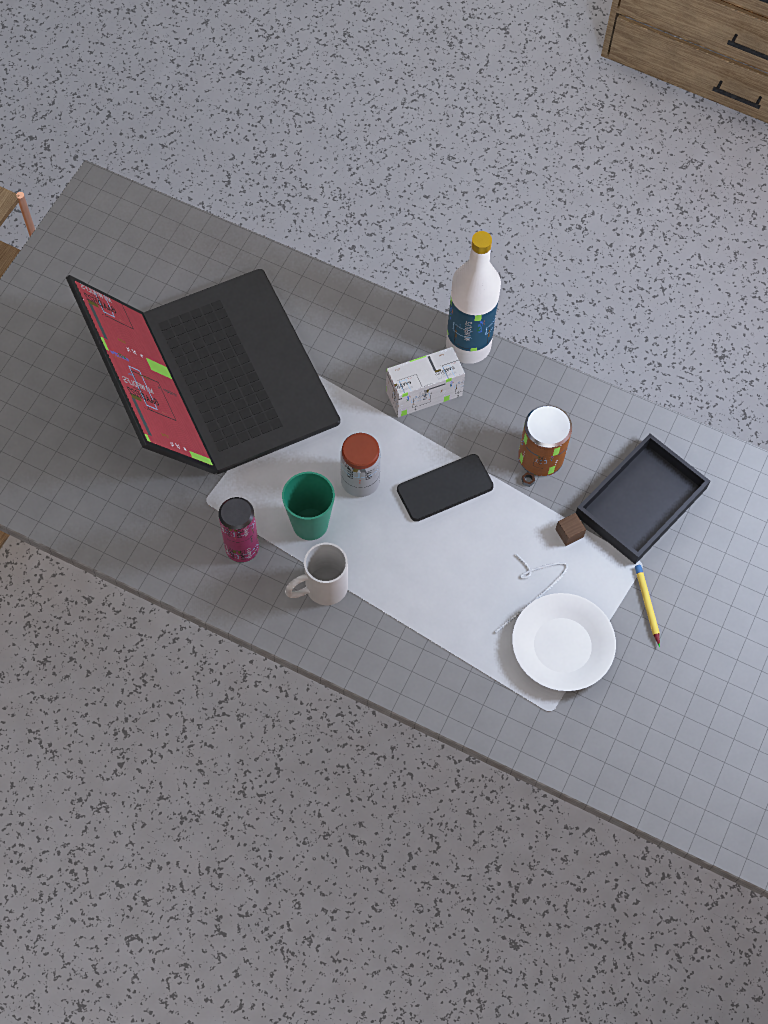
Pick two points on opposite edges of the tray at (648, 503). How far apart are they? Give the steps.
Physical size ≈ 12.9 cm
Edges: (613, 470), (671, 525)
Apparent size = √((671 - 613)² + (525 - 470)²) = 80 px
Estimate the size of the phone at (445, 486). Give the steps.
Physical size ≈ 14.3 cm
Edges: (404, 504), (485, 470)
Apparent size = √((485 - 404)² + (504 - 470)²) = 88 px
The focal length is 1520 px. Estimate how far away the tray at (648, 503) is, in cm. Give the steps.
Distance = focal length × physical size / apparent size = 1520 × 12.9 / 80 = 245.1 cm
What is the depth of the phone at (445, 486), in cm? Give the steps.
Distance = focal length × physical size / apparent size = 1520 × 14.3 / 88 = 247.0 cm
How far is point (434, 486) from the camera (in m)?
2.417
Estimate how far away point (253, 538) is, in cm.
230.9
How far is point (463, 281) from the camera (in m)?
2.341
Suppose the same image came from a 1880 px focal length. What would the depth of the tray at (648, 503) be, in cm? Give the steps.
Distance = focal length × physical size / apparent size = 1880 × 12.9 / 80 = 303.1 cm
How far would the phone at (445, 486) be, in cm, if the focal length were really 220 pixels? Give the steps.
Distance = focal length × physical size / apparent size = 220 × 14.3 / 88 = 35.8 cm
